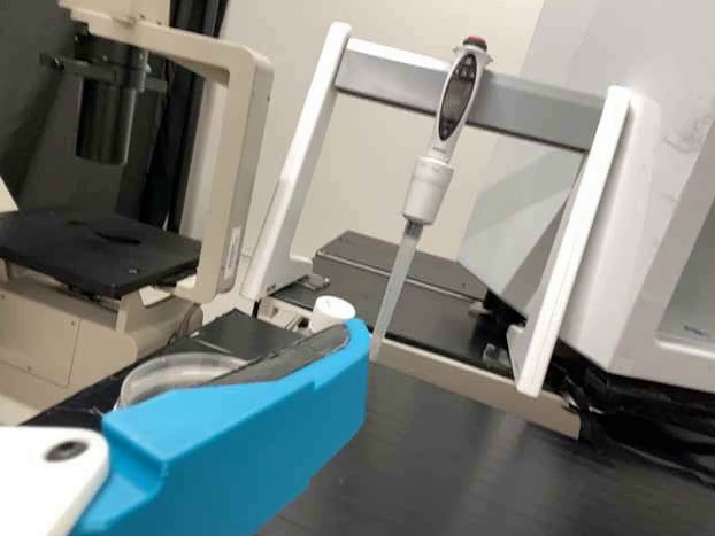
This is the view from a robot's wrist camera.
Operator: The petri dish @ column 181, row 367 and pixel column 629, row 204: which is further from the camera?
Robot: pixel column 629, row 204
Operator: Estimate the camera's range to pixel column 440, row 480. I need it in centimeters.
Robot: 31.1
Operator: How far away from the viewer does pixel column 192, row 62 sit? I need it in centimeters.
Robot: 43.8
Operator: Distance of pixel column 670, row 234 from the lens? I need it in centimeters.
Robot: 40.8
